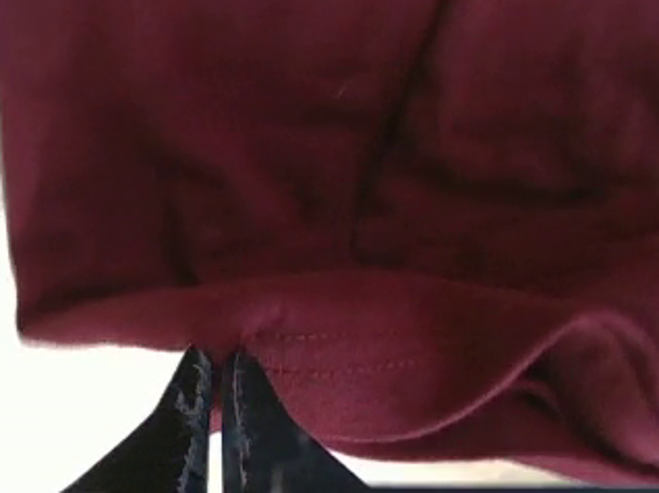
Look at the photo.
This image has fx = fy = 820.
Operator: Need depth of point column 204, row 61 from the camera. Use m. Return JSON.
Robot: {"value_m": 0.203}
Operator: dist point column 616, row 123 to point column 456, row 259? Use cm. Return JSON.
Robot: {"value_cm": 6.9}
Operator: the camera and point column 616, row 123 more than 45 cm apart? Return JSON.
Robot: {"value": false}
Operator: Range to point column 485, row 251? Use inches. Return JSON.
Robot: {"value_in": 10.2}
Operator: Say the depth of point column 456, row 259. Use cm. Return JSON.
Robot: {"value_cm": 25.8}
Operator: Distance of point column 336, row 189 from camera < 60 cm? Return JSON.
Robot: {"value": true}
